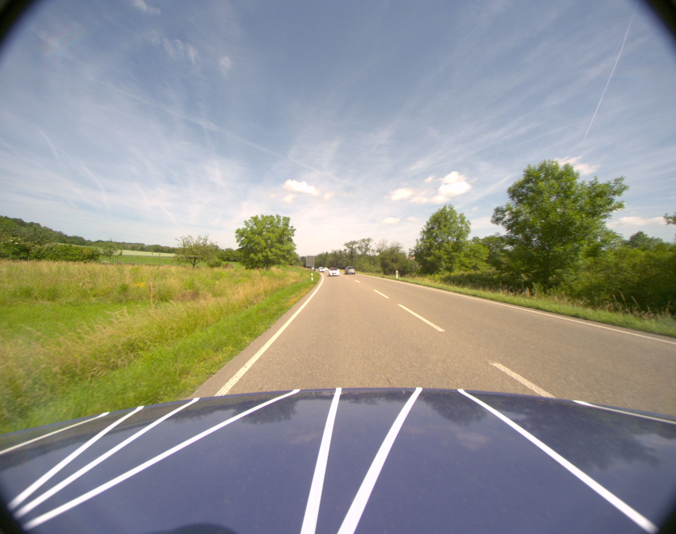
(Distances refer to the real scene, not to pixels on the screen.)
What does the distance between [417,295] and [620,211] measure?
16.7 m

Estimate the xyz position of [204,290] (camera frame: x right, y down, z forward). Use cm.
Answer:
(-807, 124, 1421)

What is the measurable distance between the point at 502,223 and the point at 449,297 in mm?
15505

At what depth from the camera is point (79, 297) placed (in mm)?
11424

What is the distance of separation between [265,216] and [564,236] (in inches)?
1390

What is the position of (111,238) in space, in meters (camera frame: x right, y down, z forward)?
(-29.91, -4.07, 31.18)

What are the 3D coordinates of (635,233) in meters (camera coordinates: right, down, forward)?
(65.89, -8.11, 52.81)

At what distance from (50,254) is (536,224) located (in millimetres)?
55430

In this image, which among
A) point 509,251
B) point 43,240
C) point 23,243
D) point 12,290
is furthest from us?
point 43,240

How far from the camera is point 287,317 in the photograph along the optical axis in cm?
823

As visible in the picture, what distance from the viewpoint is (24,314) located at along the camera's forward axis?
373 inches

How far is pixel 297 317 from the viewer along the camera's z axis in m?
8.08

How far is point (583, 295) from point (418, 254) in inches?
975

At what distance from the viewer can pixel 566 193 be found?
1724 centimetres

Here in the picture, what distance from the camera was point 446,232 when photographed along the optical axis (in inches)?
1323

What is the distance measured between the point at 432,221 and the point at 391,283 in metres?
18.4

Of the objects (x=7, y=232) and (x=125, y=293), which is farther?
(x=7, y=232)

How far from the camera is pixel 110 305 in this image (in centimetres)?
1119

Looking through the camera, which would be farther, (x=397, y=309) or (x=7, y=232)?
(x=7, y=232)

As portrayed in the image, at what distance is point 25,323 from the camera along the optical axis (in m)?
8.46

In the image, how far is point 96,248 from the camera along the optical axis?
1413 inches

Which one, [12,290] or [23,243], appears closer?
[12,290]

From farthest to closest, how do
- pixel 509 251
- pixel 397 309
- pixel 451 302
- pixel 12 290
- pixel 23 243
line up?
pixel 23 243, pixel 509 251, pixel 12 290, pixel 451 302, pixel 397 309
